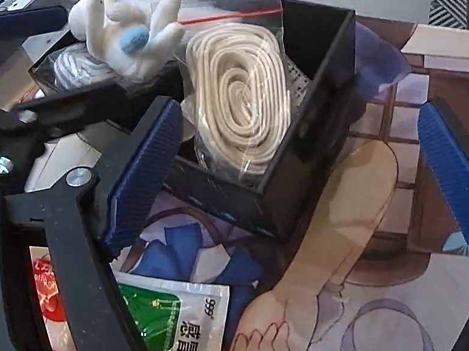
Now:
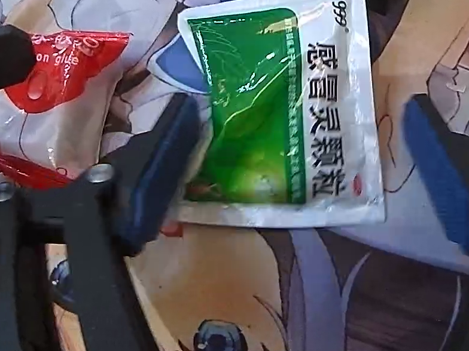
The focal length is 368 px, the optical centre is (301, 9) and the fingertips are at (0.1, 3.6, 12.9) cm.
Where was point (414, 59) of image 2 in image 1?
[309, 280]
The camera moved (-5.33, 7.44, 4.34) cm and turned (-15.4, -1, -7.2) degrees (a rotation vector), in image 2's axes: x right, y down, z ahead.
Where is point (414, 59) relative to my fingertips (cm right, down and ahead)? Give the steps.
Same point in image 1: (309, 280)
Lens distortion: too large to triangulate
Depth by eye ≈ 14.0 cm
Right of the camera ≈ 4.5 cm
Down from the camera ≈ 2.0 cm
From the fingertips = (right, down, depth) - fingertips = (4.5, 2.0, 14.0) - (0.1, 3.6, 12.9) = (4.4, -1.6, 1.1) cm
Is that point where the fingertips would close? maybe
